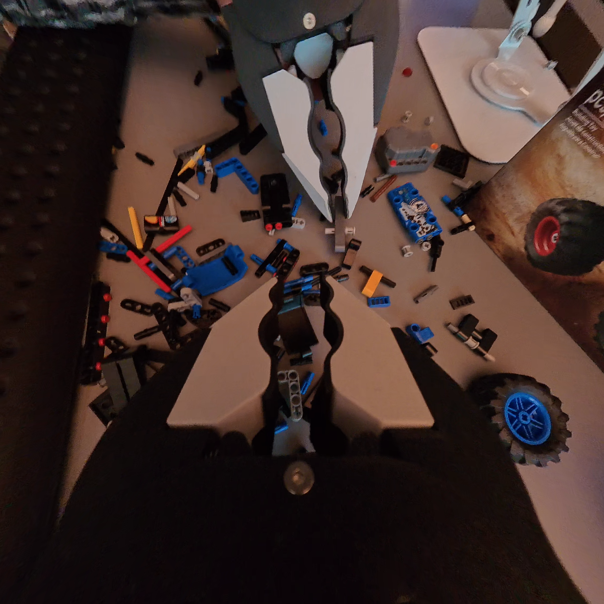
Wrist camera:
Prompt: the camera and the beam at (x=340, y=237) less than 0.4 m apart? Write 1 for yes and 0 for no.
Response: 1

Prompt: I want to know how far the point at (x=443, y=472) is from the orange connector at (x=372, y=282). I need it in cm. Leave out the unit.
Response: 15.8

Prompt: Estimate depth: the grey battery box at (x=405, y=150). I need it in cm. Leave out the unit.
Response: 22.9

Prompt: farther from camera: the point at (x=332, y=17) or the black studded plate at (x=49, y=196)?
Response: black studded plate at (x=49, y=196)

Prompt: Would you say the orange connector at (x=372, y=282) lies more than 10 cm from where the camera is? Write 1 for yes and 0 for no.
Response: 1

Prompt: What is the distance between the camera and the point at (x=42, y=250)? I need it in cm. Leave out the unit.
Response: 16.9

